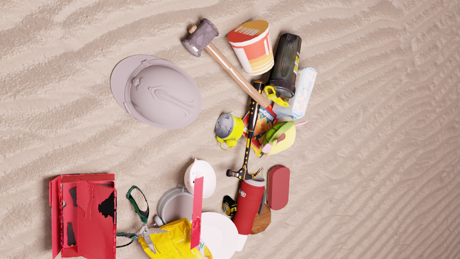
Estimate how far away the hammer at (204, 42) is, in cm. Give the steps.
Edge pixels: (190, 27), (268, 105)
Actual size parallel to the image plane ≈ 32.2 cm
Size in pixels = √((268 - 190)² + (105 - 27)²) = 110 px
Focal length ≈ 330 px
Distance = focal length · actual size / size in pixels = 330 · 32.2 / 110 = 96.6 cm
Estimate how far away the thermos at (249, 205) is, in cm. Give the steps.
Edge pixels: (256, 176), (243, 235)
Actual size parallel to the image plane ≈ 21.2 cm
Size in pixels = √((256 - 243)² + (235 - 176)²) = 60 px
Distance = focal length · actual size / size in pixels = 330 · 21.2 / 60 = 116.6 cm
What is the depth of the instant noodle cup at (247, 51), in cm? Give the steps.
Edge pixels: (252, 20), (252, 75)
Actual size parallel to the image plane ≈ 16.3 cm
Size in pixels = 75 - 20 = 55 px
Distance = focal length · actual size / size in pixels = 330 · 16.3 / 55 = 97.8 cm
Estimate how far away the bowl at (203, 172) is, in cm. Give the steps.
Edge pixels: (203, 160), (203, 198)
Actual size parallel to the image plane ≈ 11.6 cm
Size in pixels = 198 - 160 = 38 px
Distance = focal length · actual size / size in pixels = 330 · 11.6 / 38 = 100.7 cm
